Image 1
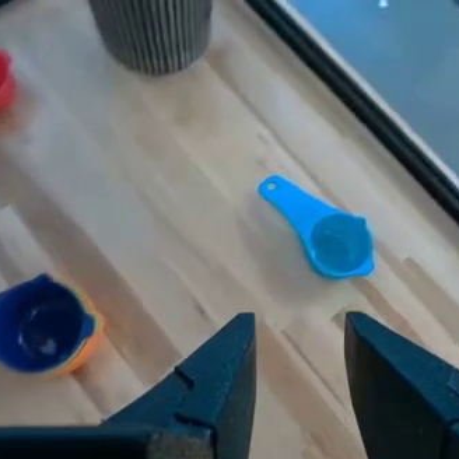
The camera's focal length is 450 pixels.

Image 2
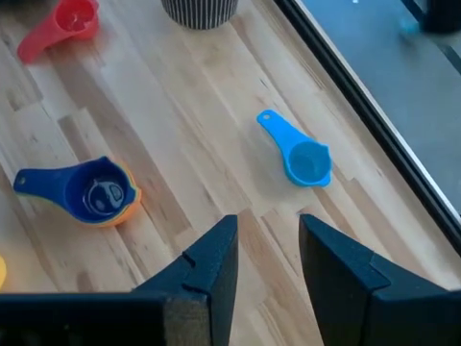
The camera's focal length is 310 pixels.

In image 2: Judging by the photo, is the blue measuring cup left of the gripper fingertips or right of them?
Right.
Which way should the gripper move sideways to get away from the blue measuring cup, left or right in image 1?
Left.
